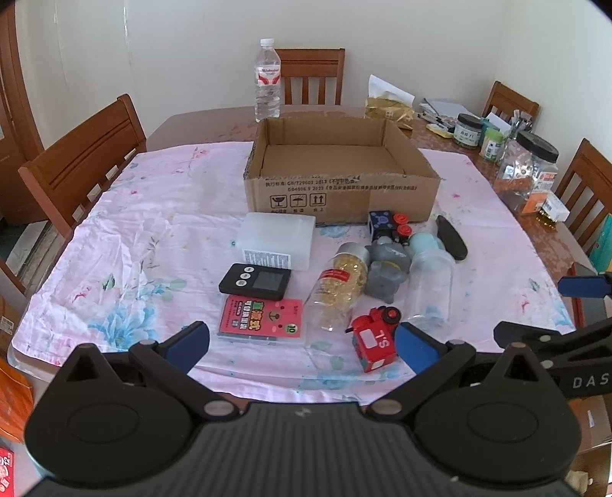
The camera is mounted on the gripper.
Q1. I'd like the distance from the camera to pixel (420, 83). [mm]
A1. about 1248 mm

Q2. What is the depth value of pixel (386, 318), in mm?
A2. about 250 mm

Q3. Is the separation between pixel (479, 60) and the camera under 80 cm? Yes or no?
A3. no

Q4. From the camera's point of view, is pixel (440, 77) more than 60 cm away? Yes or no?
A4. yes

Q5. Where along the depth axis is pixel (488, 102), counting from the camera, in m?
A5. about 1.211 m

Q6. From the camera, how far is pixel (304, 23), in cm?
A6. about 102.7 cm

